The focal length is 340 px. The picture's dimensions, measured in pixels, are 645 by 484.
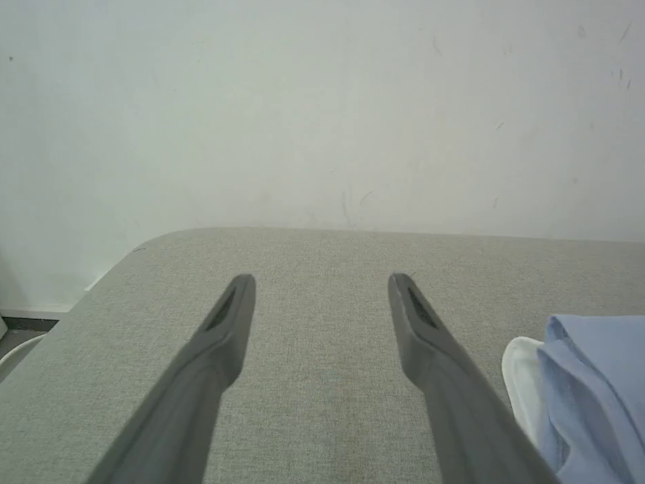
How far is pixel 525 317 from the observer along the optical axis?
11.41 inches

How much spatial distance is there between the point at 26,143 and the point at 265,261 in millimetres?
529

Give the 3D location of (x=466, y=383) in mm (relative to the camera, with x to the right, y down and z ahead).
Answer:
(28, 28, 66)

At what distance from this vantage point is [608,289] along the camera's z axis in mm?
317

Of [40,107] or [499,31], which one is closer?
[499,31]

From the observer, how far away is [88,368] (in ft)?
0.882

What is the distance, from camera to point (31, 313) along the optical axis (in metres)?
0.822

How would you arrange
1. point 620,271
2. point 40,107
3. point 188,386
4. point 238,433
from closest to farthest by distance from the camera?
1. point 188,386
2. point 238,433
3. point 620,271
4. point 40,107

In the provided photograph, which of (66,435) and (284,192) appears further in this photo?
(284,192)

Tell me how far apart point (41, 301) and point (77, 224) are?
0.942 feet

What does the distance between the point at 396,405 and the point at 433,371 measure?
178mm

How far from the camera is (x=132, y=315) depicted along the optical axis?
319mm

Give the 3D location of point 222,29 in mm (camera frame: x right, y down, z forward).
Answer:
(-143, -303, 474)

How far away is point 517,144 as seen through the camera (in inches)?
21.12

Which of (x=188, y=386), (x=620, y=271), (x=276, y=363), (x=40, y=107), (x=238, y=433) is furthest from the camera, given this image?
(x=40, y=107)

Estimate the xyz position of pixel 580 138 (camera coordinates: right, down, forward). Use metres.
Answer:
(0.420, -0.169, 0.525)

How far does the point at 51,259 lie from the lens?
2.417ft

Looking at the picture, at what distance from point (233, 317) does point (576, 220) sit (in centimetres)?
72.5

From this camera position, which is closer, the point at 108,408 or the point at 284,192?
the point at 108,408

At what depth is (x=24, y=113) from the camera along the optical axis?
555 millimetres

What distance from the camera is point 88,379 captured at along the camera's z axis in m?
0.259

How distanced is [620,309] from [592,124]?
370 mm

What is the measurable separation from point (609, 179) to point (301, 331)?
24.21 inches
